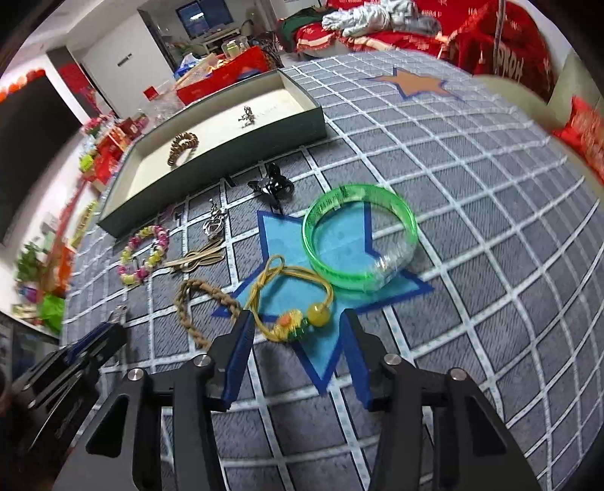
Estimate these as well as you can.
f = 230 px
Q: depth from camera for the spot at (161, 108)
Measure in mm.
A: 629 millimeters.
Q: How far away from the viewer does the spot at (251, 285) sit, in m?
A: Around 0.154 meters.
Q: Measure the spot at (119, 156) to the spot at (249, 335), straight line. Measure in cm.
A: ~275.4 centimeters
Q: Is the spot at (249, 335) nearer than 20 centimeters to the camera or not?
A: Yes
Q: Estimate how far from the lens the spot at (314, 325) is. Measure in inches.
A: 5.1 inches.
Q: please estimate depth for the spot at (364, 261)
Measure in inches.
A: It's about 5.6 inches away.
